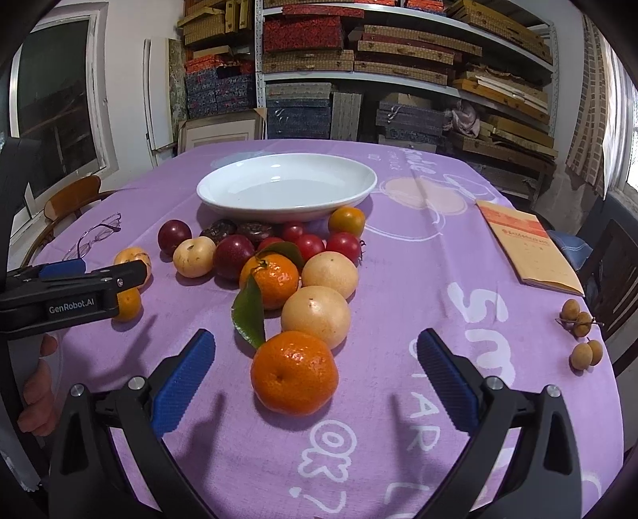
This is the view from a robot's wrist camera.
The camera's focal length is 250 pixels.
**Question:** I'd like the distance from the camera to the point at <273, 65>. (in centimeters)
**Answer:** Approximately 107.6 centimeters.

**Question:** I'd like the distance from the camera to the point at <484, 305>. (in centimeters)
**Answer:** Approximately 19.2 centimeters.

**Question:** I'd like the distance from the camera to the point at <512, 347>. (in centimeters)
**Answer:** Approximately 15.2 centimeters.

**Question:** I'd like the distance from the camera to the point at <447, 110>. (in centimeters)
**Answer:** Approximately 114.4 centimeters.

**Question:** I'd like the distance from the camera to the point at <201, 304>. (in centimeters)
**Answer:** Approximately 19.7 centimeters.

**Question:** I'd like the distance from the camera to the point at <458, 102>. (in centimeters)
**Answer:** Approximately 103.5 centimeters.

